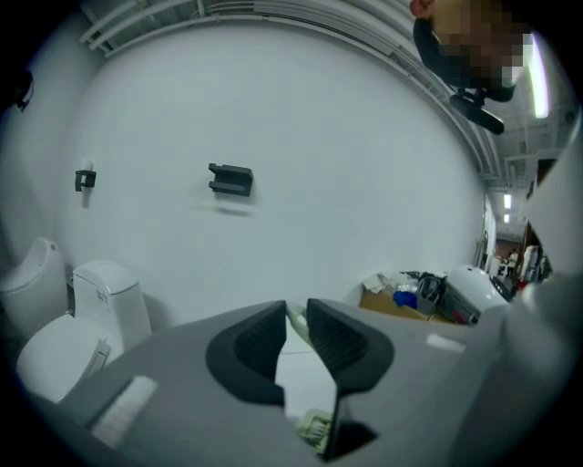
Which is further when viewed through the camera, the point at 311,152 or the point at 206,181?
the point at 311,152

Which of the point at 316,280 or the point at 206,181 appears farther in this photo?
the point at 316,280

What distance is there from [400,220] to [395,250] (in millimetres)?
197

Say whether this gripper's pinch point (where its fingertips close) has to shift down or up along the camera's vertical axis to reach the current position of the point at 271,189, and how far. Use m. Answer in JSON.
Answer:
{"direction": "up", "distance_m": 0.250}

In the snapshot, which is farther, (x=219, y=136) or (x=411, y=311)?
(x=219, y=136)

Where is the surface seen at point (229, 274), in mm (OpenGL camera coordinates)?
(-314, -198, -607)

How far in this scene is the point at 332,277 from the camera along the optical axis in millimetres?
709

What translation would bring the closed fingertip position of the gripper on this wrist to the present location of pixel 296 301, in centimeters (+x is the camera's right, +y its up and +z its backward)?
(0.2, -31.4, -57.9)

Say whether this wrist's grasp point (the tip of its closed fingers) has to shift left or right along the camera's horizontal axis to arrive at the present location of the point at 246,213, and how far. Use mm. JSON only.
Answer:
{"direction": "left", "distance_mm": 224}

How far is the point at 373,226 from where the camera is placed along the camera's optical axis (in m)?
0.71

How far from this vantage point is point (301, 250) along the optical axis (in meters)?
0.66

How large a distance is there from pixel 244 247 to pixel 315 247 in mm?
339

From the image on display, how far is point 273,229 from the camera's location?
621mm

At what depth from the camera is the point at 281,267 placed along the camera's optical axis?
0.65 meters

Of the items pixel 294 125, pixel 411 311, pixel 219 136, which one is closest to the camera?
pixel 411 311

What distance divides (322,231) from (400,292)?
51.7 cm

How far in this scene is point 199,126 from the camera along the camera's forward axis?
0.48 metres

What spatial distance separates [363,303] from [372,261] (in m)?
0.27

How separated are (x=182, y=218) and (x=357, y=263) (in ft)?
3.05

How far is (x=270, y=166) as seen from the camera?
580 millimetres

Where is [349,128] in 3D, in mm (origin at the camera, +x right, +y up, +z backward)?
(300, 577, -618)

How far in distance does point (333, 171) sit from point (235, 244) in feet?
1.93

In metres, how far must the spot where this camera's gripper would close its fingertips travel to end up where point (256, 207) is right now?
0.54

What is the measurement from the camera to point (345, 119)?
0.61 m

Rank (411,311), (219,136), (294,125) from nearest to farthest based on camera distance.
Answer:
(411,311), (219,136), (294,125)

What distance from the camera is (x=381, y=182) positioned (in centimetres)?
69.1

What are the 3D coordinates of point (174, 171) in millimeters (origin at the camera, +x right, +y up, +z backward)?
(-570, 294, -495)
